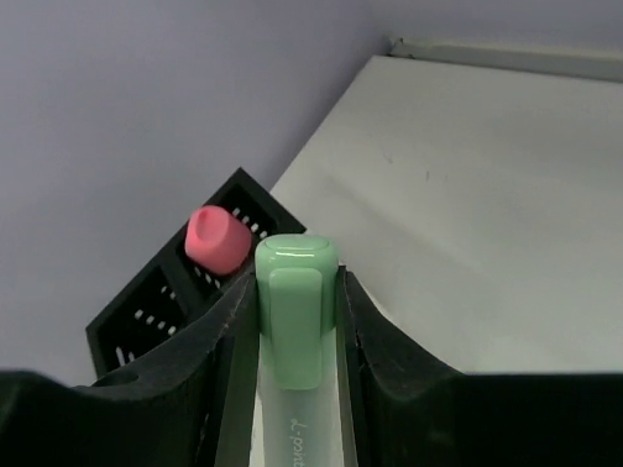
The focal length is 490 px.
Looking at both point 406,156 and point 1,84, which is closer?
point 1,84

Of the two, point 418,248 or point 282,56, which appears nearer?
point 418,248

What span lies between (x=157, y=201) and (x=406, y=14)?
0.372 metres

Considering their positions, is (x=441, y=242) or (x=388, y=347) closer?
(x=388, y=347)

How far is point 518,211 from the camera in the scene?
394 mm

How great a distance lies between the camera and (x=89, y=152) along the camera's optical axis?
18.06 inches

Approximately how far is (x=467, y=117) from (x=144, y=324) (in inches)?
14.02

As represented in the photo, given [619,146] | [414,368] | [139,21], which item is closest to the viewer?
[414,368]

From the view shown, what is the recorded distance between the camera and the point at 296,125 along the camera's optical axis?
1.922 ft

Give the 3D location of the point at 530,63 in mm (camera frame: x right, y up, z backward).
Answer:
(223, 173, -487)

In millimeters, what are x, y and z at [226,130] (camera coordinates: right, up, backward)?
(-93, 113, -534)

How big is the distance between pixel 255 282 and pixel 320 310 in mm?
20

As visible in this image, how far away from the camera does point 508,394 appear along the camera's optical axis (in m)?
0.033

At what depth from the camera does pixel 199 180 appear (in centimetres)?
53.7

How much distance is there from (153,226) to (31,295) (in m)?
0.133

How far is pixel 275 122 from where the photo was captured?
56.8 cm

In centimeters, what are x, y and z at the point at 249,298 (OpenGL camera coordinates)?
(-1.5, -1.6, -12.1)

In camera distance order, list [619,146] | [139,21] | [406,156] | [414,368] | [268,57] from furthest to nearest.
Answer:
[268,57] > [406,156] > [139,21] > [619,146] > [414,368]

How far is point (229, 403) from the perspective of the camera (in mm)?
89

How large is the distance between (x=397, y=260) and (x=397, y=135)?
154 millimetres

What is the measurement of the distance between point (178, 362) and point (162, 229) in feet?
1.541

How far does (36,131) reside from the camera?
0.426m

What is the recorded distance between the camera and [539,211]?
0.385m
